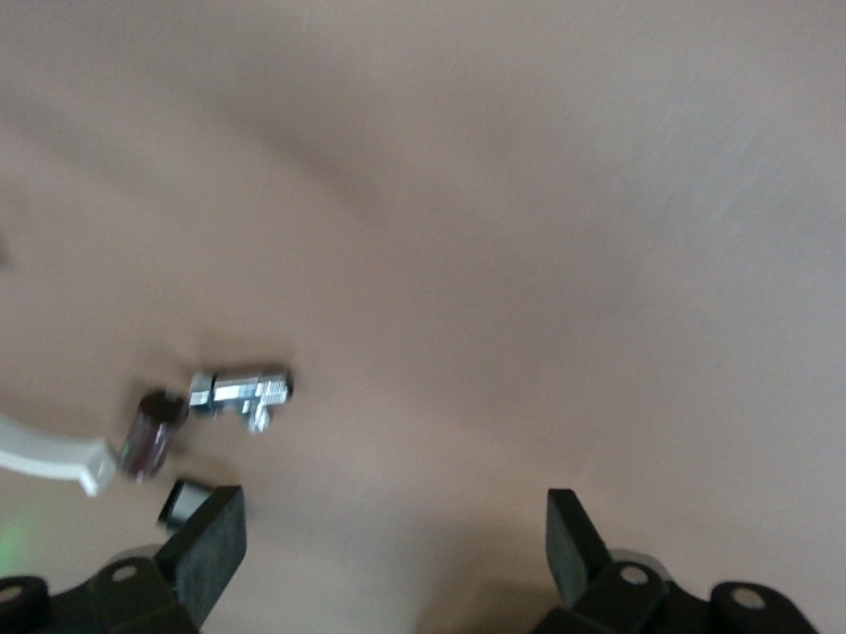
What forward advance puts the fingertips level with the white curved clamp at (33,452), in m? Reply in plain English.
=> Depth-wise, along the approach, the white curved clamp at (33,452) lies in front of the fingers by 0.175 m.
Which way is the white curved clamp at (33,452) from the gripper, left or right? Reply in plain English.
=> Compared with the jaws, the white curved clamp at (33,452) is off to the left.
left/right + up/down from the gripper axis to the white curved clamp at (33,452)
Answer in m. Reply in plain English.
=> To line the gripper up with the white curved clamp at (33,452) in its own frame, it should move 0.255 m left and 0.041 m down.
